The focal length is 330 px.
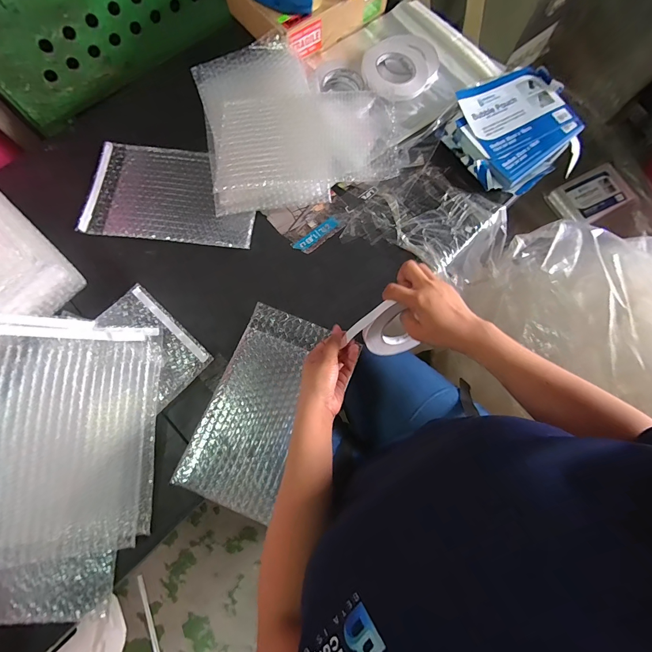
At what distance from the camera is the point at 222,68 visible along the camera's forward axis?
62.5 cm

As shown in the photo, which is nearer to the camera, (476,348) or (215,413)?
(476,348)

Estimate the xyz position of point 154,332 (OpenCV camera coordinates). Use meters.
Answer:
(-0.270, 0.010, 0.525)

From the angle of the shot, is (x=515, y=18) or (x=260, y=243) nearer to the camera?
(x=260, y=243)

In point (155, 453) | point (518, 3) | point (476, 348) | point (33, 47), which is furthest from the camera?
point (518, 3)

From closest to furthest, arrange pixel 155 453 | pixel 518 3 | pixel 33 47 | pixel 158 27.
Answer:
pixel 155 453 < pixel 33 47 < pixel 158 27 < pixel 518 3

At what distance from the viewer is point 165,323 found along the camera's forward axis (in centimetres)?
53.8

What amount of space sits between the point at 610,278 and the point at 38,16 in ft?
3.607

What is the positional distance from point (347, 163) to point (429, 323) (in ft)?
1.166

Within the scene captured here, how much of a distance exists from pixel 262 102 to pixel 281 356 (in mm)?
439

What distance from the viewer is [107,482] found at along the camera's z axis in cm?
46.3

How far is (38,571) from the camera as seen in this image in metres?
0.461

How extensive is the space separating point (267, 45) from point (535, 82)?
523 mm

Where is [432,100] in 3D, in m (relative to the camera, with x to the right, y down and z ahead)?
(0.210, -0.444, 0.656)

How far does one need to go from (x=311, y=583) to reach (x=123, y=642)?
4.271ft

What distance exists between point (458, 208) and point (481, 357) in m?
0.334

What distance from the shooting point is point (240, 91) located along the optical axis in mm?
589

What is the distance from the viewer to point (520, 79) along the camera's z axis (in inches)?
25.86

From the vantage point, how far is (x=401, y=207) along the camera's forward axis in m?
0.608

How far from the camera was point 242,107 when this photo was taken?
0.581 meters

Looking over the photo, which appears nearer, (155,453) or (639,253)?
(155,453)

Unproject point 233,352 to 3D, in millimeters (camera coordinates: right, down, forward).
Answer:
(-149, 42, 537)

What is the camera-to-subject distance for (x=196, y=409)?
52.8cm
